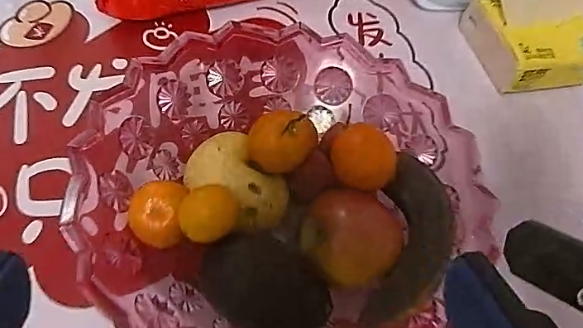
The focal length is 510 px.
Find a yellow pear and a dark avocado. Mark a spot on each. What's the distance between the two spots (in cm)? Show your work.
Yellow pear: at (225, 170), depth ≈ 30.9 cm
Dark avocado: at (263, 284), depth ≈ 27.0 cm
Gap across the image ≈ 6.3 cm
Depth gap = 30.9 − 27.0 = 3.9 cm
Straight-line distance = √(gap across the image² + depth gap²) = √(6.3² + 3.9²) = 7.4 cm
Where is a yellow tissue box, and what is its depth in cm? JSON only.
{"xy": [536, 41], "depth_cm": 43.7}
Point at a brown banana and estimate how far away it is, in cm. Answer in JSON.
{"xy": [424, 228], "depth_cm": 29.6}
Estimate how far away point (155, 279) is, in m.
0.295
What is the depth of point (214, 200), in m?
0.280
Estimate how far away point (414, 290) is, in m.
0.270
